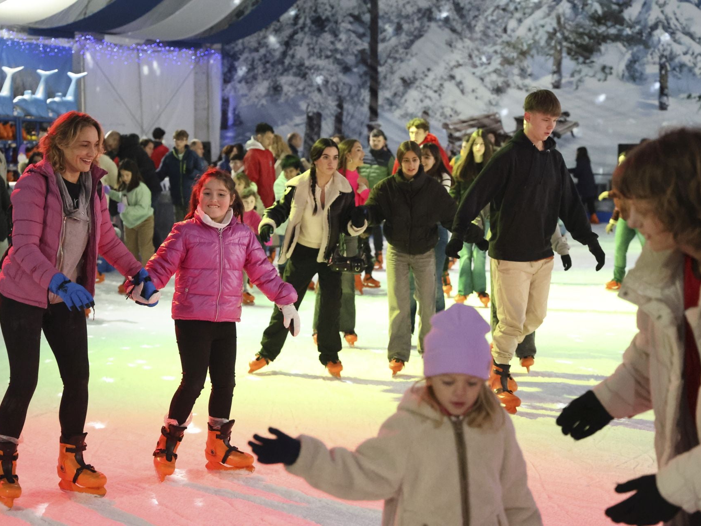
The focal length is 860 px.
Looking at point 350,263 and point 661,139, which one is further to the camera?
point 350,263

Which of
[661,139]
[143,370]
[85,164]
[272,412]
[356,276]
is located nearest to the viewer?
[661,139]

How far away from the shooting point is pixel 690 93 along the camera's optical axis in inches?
649

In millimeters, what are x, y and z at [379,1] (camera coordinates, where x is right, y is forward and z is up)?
(590, 17715, 5380)

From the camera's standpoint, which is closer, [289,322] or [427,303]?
[289,322]

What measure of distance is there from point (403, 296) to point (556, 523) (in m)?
2.40

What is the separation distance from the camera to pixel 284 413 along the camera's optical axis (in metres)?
4.46

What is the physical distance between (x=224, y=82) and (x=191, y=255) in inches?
595

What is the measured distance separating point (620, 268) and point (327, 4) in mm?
11257

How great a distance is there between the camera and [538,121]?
14.4 feet

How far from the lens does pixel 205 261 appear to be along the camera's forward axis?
140 inches

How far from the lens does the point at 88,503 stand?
128 inches

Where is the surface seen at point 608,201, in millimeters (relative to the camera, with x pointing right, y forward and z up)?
(4932, 16534, 1173)

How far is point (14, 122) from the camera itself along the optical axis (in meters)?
12.5

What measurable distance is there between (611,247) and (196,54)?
8.85 m

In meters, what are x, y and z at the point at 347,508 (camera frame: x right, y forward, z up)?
(-0.01, 3.28, -0.93)

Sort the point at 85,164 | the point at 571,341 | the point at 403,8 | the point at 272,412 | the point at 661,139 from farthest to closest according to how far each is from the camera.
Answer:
the point at 403,8
the point at 571,341
the point at 272,412
the point at 85,164
the point at 661,139

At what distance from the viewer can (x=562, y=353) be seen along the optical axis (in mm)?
6052

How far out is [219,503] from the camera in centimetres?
329

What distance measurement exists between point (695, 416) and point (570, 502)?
1.70m

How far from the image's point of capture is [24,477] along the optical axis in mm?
3514

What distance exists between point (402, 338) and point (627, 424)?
1487mm
